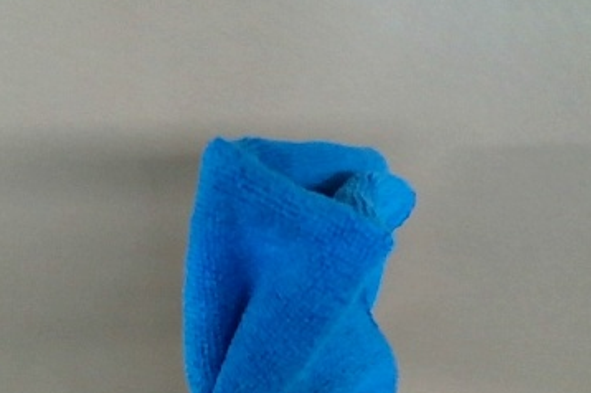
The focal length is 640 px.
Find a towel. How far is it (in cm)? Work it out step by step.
Pixel: (288, 354)
Edge pixels: (185, 365), (394, 382)
Size in pixels = √((394 − 185)² + (382 − 365)²) = 210 px
Physical size ≈ 4.9 cm
Distance = focal length × physical size ÷ size in pixels = 640 × 4.9 ÷ 210 = 14.9 cm
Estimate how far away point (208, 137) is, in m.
0.338
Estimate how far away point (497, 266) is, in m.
0.337
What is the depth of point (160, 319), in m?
0.368
